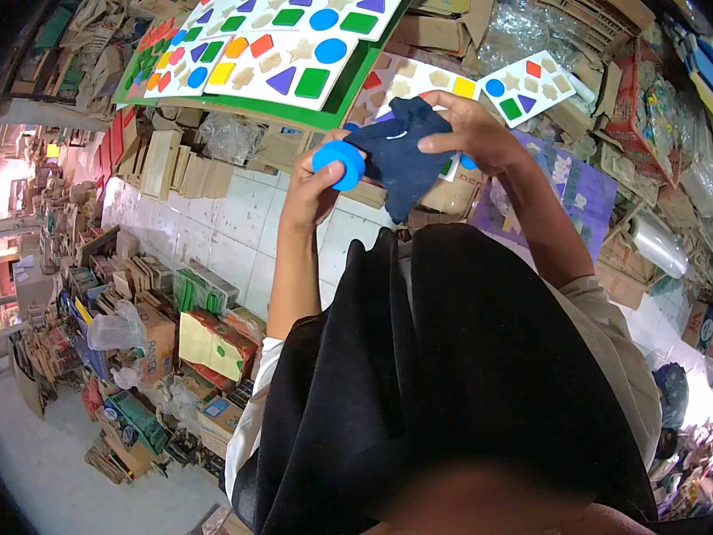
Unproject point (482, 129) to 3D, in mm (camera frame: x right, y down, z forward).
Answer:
(129, -143, 235)

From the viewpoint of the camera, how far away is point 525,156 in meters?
0.24

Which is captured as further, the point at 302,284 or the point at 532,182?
the point at 302,284

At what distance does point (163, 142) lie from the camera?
1158 millimetres

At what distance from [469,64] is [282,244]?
786 millimetres

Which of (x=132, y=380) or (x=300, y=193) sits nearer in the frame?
(x=300, y=193)

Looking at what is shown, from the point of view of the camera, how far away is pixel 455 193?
0.66 metres

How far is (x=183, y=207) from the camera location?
1.82m

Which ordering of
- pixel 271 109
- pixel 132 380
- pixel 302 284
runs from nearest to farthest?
pixel 302 284, pixel 271 109, pixel 132 380

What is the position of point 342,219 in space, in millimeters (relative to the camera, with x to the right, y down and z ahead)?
(-80, -266, 1496)

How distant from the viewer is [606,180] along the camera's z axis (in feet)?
2.29

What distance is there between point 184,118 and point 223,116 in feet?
1.03

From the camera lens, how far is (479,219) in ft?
3.01

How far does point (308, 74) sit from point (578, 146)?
1030 mm

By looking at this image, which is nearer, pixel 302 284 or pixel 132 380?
pixel 302 284

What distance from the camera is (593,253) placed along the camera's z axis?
0.82m

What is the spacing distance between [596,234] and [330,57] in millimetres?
1140

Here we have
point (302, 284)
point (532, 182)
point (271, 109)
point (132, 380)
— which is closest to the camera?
point (532, 182)

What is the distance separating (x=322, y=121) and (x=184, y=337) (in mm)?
1585

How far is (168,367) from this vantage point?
141.7 cm

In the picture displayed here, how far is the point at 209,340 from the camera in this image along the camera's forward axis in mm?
1467

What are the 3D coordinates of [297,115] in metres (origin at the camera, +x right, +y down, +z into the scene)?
(-0.116, -0.290, 0.459)

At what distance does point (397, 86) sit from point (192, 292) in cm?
163.1
